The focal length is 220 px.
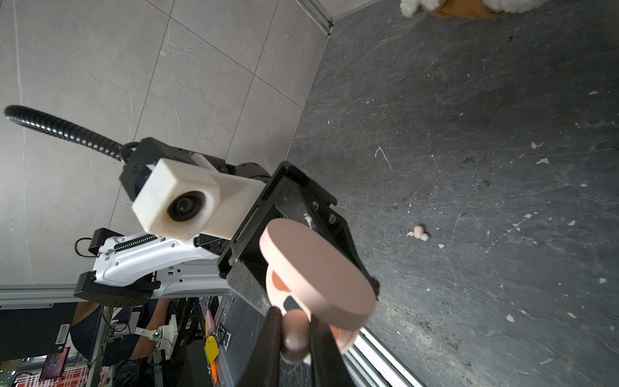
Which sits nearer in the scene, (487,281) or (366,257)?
(487,281)

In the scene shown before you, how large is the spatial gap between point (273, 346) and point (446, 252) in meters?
0.384

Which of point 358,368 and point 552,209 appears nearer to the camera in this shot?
point 552,209

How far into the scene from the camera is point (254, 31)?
26.81 inches

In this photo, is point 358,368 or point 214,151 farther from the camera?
point 214,151

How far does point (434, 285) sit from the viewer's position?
14.09 inches

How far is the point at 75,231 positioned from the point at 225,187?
2.285 ft

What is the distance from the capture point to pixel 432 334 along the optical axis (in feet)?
1.134

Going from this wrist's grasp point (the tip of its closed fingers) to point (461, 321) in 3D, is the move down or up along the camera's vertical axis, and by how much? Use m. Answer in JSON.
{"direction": "down", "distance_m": 0.126}

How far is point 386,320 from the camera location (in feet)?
1.319

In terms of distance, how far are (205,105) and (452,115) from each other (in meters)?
0.634

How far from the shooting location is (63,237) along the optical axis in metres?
0.560

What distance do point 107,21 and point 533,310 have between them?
0.929 metres

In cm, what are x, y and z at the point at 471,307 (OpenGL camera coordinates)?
(25.7, -15.6, -31.7)

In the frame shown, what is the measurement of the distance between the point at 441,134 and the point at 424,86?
0.369ft

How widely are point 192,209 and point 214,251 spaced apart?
0.178 m

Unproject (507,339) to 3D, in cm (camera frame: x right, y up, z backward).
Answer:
(27.8, -17.9, -28.4)

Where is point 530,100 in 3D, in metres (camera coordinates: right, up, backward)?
(0.344, 0.129, -0.318)

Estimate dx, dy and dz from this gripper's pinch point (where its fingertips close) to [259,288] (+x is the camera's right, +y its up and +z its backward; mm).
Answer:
(-22, -5, -41)

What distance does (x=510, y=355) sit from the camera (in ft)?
0.916

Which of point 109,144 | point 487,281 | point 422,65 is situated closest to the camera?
point 109,144

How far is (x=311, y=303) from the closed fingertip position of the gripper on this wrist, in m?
0.022

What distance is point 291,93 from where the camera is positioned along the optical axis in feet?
2.641

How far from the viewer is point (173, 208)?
4.33 inches

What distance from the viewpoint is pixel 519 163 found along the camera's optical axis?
12.31 inches

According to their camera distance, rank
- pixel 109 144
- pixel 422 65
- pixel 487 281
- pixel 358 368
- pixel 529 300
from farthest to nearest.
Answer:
pixel 422 65 > pixel 358 368 > pixel 487 281 > pixel 529 300 > pixel 109 144

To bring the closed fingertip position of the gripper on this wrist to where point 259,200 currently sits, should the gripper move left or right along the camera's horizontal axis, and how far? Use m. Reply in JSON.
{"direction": "left", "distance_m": 0.027}
